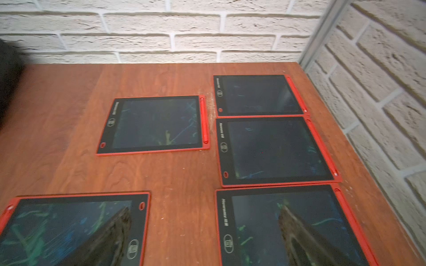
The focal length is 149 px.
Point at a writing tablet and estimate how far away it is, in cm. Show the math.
Pixel: (154, 124)
Opposite edges: (104, 127), (207, 121)
Apparent size = sqrt((207 - 104)^2 + (127 - 121)^2) = 103 px
Actual size: about 21.7 cm
Depth = focal length * actual size / apparent size = 149 * 21.7 / 103 = 31.4 cm
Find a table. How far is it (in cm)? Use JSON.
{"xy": [180, 175], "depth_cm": 26.8}
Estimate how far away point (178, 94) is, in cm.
37.5
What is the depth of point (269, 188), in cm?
25.8
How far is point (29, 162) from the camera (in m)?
0.27
